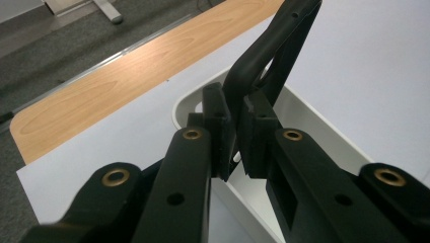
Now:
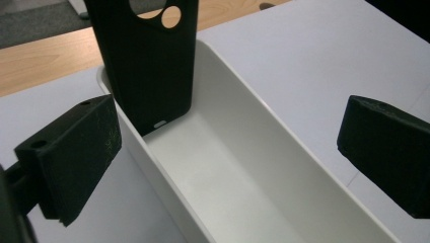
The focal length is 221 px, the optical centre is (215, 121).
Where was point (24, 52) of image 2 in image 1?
[89, 82]
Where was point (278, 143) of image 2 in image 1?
[346, 160]
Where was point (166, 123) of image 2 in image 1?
hidden
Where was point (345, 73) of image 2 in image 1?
[403, 55]
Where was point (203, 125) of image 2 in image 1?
hidden
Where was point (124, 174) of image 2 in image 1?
hidden
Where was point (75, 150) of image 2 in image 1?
on the gripper
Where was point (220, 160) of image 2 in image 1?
hidden
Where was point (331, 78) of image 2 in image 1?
[387, 64]
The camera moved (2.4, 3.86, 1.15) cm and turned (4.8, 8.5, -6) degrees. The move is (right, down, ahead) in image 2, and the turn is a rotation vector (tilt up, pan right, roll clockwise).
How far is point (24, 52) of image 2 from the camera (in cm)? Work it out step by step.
In image 1: (89, 82)
Lens distortion: small
With the camera's turn undone = (89, 82) rotated by (-4.8, -8.5, 6) degrees = (48, 82)
Shift in y = 82 − 52 = 30 px
Pixels from centre = 82 − 121 = -39 px
Depth = (focal length × move down − pixels from centre × move ahead) / shift = (221 × 3.86 − (-39) × 1.15) / 30 = (853.06 − (-44.85)) / 30 = 897.91 / 30 = 29.9 cm
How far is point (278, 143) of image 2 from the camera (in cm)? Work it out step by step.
In image 1: (346, 160)
Lens distortion: small
With the camera's turn undone = (346, 160) rotated by (-4.8, -8.5, 6) degrees = (302, 187)
Shift in y = 187 − 143 = 44 px
Pixels from centre = 187 − 121 = 66 px
Depth = (focal length × move down − pixels from centre × move ahead) / shift = (221 × 3.86 − 66 × 1.15) / 44 = (853.06 − 75.9) / 44 = 777.16 / 44 = 17.7 cm
